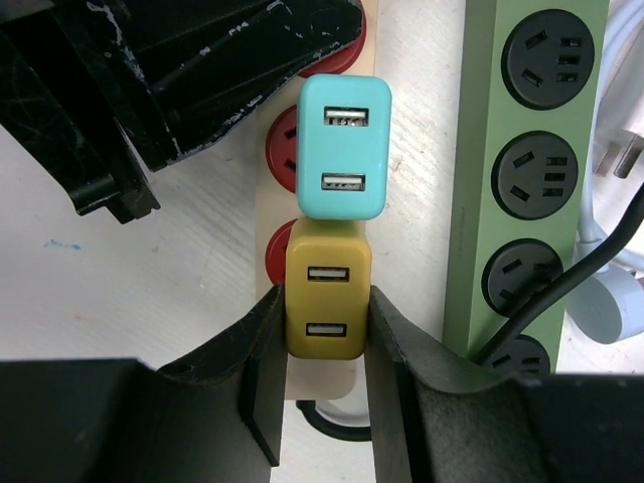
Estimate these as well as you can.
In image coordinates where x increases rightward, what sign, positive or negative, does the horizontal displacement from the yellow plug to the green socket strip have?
Positive.
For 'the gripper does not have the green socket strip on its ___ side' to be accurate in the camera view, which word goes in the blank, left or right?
Left.
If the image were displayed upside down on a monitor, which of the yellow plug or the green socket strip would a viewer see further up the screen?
The yellow plug.
